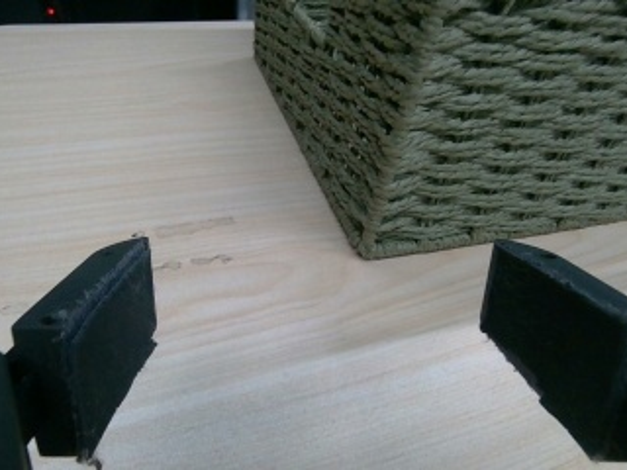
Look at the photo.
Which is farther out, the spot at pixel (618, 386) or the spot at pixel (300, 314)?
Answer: the spot at pixel (300, 314)
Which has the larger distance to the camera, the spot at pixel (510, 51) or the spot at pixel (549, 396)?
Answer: the spot at pixel (510, 51)
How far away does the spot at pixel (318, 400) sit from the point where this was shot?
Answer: approx. 163 millimetres
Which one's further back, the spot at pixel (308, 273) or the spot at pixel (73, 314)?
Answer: the spot at pixel (308, 273)
